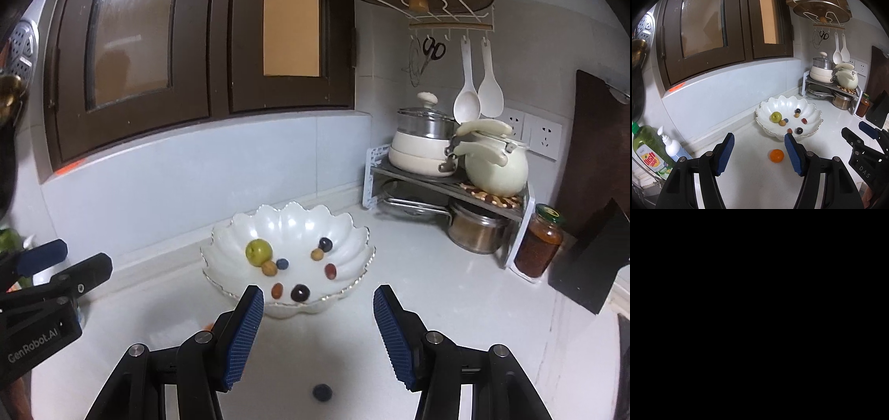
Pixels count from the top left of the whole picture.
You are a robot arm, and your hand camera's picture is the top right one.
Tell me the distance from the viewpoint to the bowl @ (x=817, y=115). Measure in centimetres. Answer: ~38 centimetres
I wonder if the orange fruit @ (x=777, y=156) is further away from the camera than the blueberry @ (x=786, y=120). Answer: No
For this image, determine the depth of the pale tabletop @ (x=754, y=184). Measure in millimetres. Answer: ~223 millimetres
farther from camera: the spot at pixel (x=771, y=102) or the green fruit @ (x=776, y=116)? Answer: The spot at pixel (x=771, y=102)
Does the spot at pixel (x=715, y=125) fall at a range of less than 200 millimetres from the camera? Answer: No
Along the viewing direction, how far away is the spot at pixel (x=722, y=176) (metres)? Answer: ~0.24 metres
